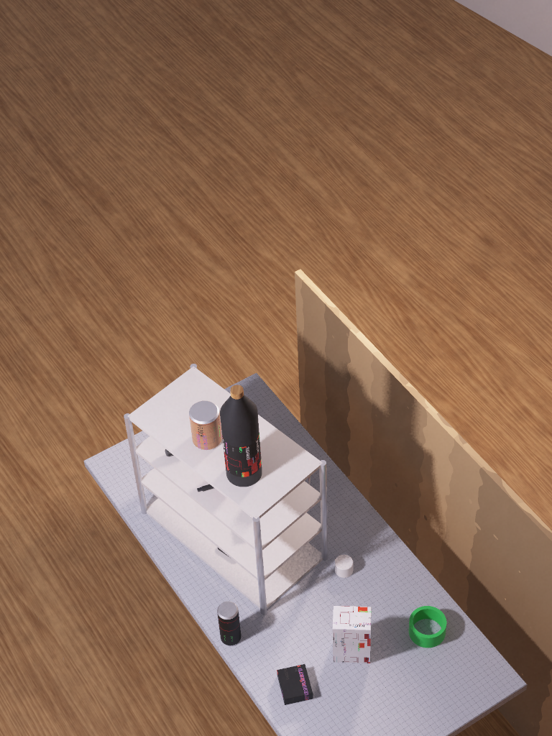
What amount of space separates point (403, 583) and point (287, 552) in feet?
1.089

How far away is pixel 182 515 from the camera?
3.768 metres

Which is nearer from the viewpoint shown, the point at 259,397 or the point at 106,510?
the point at 259,397

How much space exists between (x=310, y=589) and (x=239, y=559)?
0.228m

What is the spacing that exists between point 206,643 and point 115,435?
893mm

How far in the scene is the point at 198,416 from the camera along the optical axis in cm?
349.7

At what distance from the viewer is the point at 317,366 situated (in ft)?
14.003

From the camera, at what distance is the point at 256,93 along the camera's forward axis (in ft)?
20.322

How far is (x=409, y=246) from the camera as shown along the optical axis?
5534mm

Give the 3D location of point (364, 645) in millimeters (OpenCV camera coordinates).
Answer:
(219, 686, 3559)

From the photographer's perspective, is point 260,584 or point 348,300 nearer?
point 260,584

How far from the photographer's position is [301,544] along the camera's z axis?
3.694 m

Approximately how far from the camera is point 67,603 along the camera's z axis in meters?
4.529

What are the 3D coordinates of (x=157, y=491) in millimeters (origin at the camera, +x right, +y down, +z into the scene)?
(-314, 329, 3822)

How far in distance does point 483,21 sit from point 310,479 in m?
3.214

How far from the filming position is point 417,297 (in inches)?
210.73
